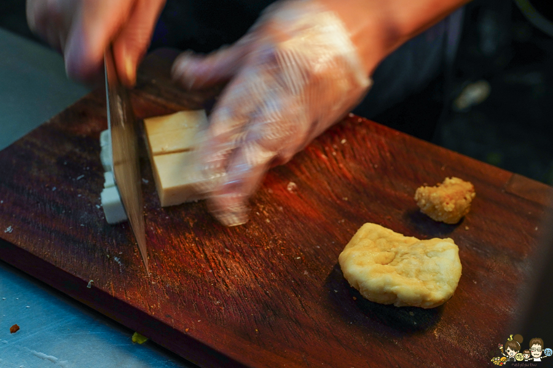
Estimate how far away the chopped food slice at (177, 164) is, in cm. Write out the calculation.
Opposite edges: (176, 112), (176, 205)
Physical size ≈ 6.4 cm
Size in pixels = 205 - 112 = 93 px
Focal length ≈ 1040 px
Distance = focal length · physical size / size in pixels = 1040 · 6.4 / 93 = 71.6 cm
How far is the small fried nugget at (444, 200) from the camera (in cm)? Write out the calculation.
Opposite edges: (414, 196), (474, 196)
Physical size ≈ 4.1 cm
Size in pixels = 474 - 414 = 60 px
Distance = focal length · physical size / size in pixels = 1040 · 4.1 / 60 = 71.1 cm
